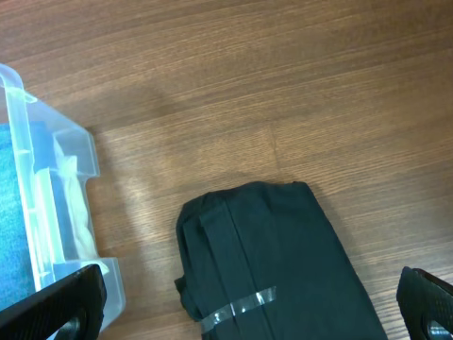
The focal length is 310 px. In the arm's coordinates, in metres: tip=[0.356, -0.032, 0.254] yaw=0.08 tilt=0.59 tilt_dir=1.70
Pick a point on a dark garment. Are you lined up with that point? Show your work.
Dark garment: pixel (258, 240)
Where the gripper would land: (267, 237)
Error right in the picture ≈ -0.009 m
Error up in the picture ≈ -0.003 m
Picture right, in the arm's axes = (cos(yaw), sin(yaw)) = (cos(0.08), sin(0.08)) = (0.997, 0.080)
Picture up, in the arm's axes = (-sin(yaw), cos(yaw)) = (-0.080, 0.997)
Move = error right × picture right + error up × picture up = -0.009 × (0.997, 0.080) + (-0.003) × (-0.080, 0.997) = (-0.009, -0.004) m
Goal = tip + move = (0.356, -0.032) + (-0.009, -0.004) = (0.347, -0.036) m
Distance to move = √((-0.009)² + (-0.004)²) = 0.010 m
Lined up (within 0.02 m)? 0.010 < 0.02, so yes
